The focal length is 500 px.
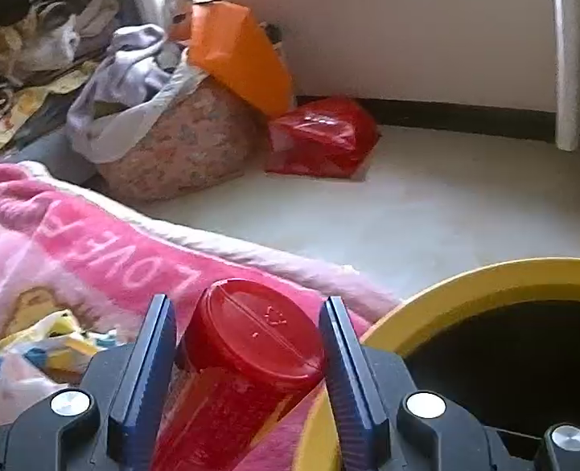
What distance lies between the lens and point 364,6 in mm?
1402

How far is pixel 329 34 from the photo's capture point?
153.8cm

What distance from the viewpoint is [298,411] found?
0.297m

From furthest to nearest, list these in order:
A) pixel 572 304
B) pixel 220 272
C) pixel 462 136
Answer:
pixel 462 136 > pixel 220 272 > pixel 572 304

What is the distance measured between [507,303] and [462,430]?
0.235 metres

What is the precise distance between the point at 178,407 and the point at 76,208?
1.577 ft

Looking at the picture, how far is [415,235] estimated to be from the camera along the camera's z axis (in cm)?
119.0

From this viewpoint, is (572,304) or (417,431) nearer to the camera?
(417,431)

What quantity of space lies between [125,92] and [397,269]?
3.141ft

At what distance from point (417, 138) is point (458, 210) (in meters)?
0.409

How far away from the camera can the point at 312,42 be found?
1592mm

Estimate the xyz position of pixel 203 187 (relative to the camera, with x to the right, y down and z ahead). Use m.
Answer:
(-0.282, -0.155, 1.586)

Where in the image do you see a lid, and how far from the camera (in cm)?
(263, 332), 10.7 cm

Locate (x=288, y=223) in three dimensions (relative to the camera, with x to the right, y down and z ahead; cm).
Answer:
(-0.4, -3.2, 135.0)

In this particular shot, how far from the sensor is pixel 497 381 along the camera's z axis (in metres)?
0.304

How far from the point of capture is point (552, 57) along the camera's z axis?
116.6 centimetres

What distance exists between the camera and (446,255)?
3.621 feet

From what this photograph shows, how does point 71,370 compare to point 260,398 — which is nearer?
point 260,398
